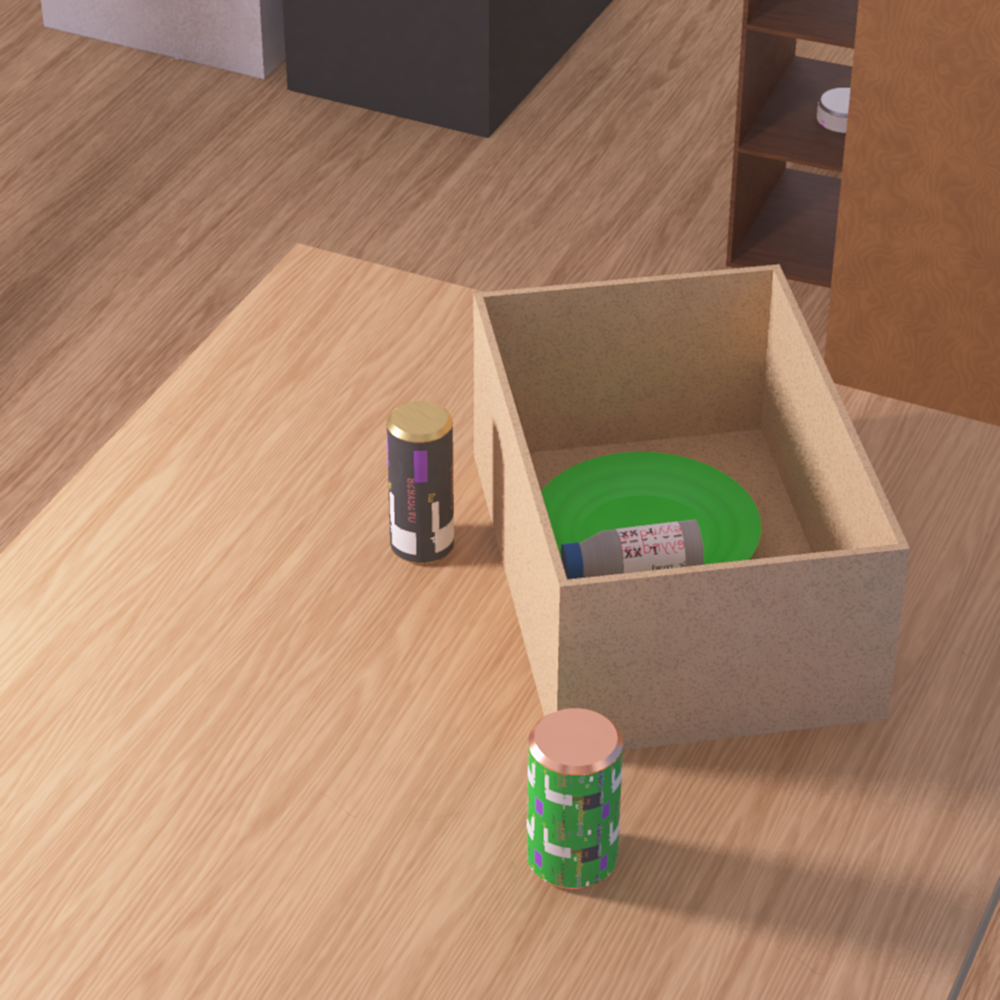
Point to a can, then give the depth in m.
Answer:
(574, 798), 1.838 m

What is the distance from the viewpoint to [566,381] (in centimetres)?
225.7

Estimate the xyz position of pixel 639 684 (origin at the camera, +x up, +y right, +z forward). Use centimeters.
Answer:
(-13.7, 10.4, 197.2)

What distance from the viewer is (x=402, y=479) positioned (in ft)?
6.981

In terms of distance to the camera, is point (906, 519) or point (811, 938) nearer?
point (811, 938)

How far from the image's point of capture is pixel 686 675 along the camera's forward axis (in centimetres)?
197.5

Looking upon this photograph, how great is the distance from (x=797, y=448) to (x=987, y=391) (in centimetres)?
146.9

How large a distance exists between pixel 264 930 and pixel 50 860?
173mm

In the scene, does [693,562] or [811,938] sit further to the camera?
[693,562]

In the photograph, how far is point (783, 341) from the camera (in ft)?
7.261

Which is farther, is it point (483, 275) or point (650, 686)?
point (483, 275)

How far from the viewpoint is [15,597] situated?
214.9 cm

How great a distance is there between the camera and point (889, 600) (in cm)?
196.3

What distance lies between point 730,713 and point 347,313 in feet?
2.139

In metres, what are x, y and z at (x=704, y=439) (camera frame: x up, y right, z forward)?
(0.053, 0.178, 2.313)

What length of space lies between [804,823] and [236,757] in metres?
0.429

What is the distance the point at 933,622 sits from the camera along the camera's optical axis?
6.983ft

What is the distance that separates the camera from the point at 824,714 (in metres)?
2.025
